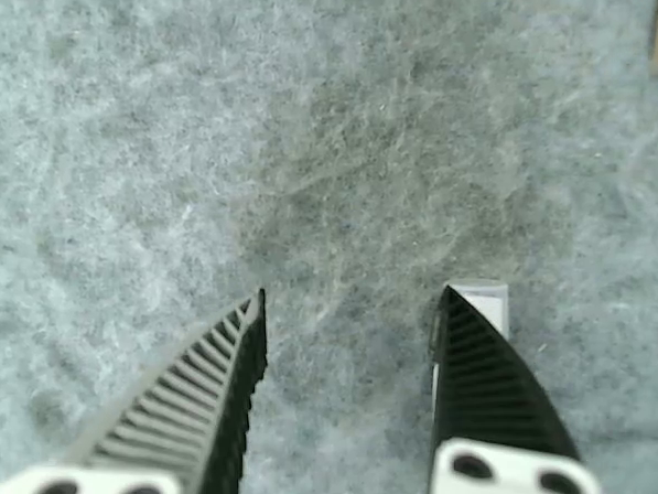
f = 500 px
Query: Could you estimate how far point column 551, row 115 is from the camera?
Result: 5.2 in
Query: Is point column 593, row 56 nearer to the camera than point column 534, row 430, or the other way round?
Result: Point column 534, row 430
Query: depth from camera for point column 599, row 435
Result: 5.7 in
Query: Estimate the camera's range to point column 524, row 129.
Result: 5.2 in
Query: Give the depth of point column 516, row 227 relative to the camera.
Result: 5.4 in
Query: Determine whether point column 306, row 340 is located at a distance greater than 10 in from the camera. Return a boolean.
Result: False
